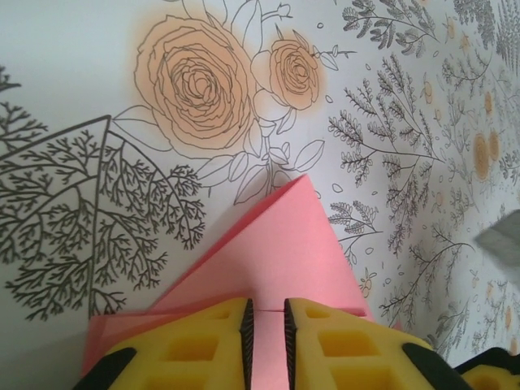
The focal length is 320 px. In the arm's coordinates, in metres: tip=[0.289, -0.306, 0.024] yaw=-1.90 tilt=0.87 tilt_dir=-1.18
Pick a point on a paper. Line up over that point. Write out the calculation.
Paper: pixel (283, 252)
Spot straight below the gripper: (252, 306)
Gap right in the picture ≈ 0.013 m
Gap up in the picture ≈ 0.016 m
Picture right, in the arm's axes = (cos(yaw), sin(yaw)) = (cos(-1.90), sin(-1.90)) = (-0.323, -0.946)
Picture up, in the arm's axes = (-sin(yaw), cos(yaw)) = (0.946, -0.323)
Move = gap right × picture right + gap up × picture up = 0.013 × (-0.323, -0.946) + 0.016 × (0.946, -0.323) = (0.011, -0.017) m
Goal = tip + move = (0.289, -0.306) + (0.011, -0.017) = (0.300, -0.323) m
Distance to move = √(0.011² + (-0.017)²) = 0.02025 m
Lined up before the move (within 0.02 m)? 0.02025 ≥ 0.02, so no
